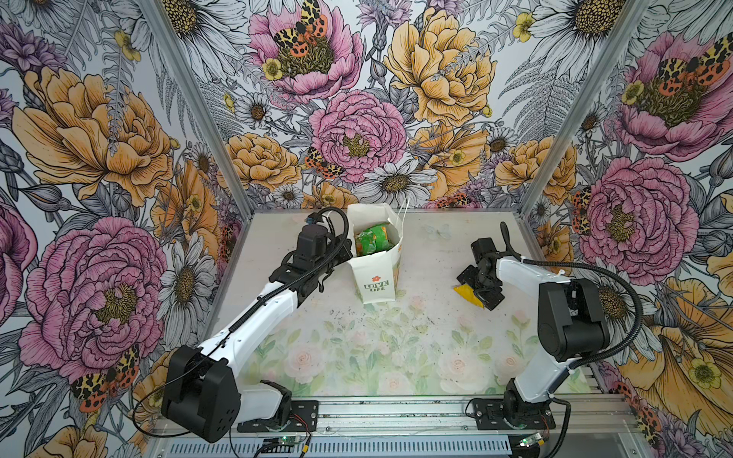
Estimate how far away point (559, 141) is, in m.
1.001
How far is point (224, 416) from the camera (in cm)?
42.7
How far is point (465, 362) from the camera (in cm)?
84.8
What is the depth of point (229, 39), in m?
0.792
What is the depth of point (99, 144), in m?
0.593
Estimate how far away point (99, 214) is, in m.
0.597
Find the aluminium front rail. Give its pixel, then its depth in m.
(425, 416), 0.769 m
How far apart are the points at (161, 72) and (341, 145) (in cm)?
53.3
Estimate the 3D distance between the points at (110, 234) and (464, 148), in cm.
103.8
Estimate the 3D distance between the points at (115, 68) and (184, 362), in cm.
65.8
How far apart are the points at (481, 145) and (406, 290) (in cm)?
58.6
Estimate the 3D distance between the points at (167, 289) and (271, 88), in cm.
65.7
